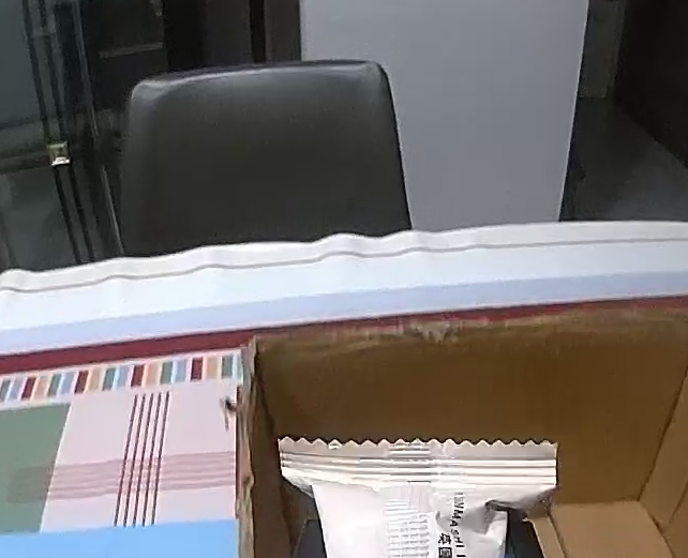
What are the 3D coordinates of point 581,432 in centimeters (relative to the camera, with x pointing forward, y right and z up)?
(33.3, 12.8, -8.1)

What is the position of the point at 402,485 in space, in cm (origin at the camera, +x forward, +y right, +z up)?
(10.4, 0.9, -3.4)

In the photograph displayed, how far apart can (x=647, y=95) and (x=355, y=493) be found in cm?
346.6

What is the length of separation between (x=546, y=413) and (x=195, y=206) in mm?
658

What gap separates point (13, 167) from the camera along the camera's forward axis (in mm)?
1463

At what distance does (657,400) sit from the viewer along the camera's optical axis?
32.5 cm

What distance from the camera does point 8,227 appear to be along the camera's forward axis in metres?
1.559

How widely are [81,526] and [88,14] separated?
124.2 centimetres

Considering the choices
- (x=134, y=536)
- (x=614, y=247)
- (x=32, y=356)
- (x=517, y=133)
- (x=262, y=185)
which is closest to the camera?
(x=134, y=536)

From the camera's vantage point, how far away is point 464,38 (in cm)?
127.8

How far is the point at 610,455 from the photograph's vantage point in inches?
13.61

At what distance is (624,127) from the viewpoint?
308.3cm

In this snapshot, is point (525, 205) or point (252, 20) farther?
point (525, 205)

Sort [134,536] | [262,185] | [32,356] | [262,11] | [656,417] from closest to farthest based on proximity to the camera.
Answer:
[656,417], [134,536], [32,356], [262,185], [262,11]

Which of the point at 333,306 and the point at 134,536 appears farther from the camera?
the point at 333,306

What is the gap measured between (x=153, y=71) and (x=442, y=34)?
2.055 feet

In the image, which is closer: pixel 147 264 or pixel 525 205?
pixel 147 264

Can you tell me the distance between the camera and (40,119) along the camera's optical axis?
1.409 metres

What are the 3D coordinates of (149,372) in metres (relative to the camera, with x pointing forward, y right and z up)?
(0.507, -0.156, -0.071)

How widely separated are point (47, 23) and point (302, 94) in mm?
809

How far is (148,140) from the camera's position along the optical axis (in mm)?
864

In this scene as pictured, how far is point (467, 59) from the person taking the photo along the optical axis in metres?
1.304

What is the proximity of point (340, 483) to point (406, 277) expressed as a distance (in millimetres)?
501
